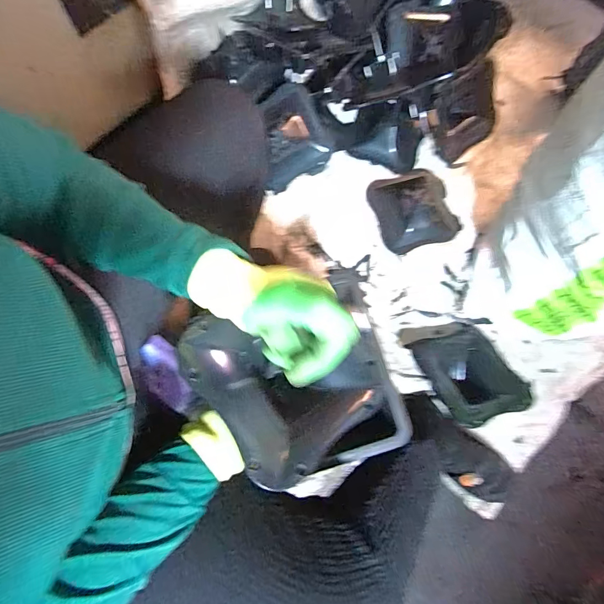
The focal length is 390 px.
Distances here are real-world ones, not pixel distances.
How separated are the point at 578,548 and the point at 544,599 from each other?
0.362 feet

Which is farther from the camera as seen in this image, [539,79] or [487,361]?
[539,79]

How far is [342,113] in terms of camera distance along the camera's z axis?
35.95 inches

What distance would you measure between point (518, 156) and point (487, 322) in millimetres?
412

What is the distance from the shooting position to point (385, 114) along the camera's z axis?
0.896 meters

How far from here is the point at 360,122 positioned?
0.922m

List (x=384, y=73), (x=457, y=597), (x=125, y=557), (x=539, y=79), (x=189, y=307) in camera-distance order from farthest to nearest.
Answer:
(x=539, y=79), (x=384, y=73), (x=457, y=597), (x=189, y=307), (x=125, y=557)

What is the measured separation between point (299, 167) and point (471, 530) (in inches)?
31.46

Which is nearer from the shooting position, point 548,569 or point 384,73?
point 548,569

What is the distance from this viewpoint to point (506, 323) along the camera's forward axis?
0.847 metres

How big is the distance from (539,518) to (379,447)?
0.458 m

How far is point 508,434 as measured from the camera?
79.7 centimetres

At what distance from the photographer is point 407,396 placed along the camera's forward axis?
79.6cm

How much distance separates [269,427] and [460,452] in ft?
1.406

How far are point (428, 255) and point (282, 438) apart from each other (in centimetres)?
59.5

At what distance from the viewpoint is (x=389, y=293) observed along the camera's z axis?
2.797ft

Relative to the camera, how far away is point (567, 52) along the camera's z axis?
104.5 centimetres

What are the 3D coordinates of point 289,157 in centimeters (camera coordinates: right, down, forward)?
(-2.8, -31.2, 82.7)

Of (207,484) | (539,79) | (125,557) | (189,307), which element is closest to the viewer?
(125,557)

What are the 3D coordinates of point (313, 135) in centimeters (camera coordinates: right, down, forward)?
(2.4, -35.5, 81.9)

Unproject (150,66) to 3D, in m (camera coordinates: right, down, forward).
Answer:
(-0.311, -0.483, 0.777)

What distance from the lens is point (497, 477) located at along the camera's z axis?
77.0cm

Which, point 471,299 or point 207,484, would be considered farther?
point 471,299
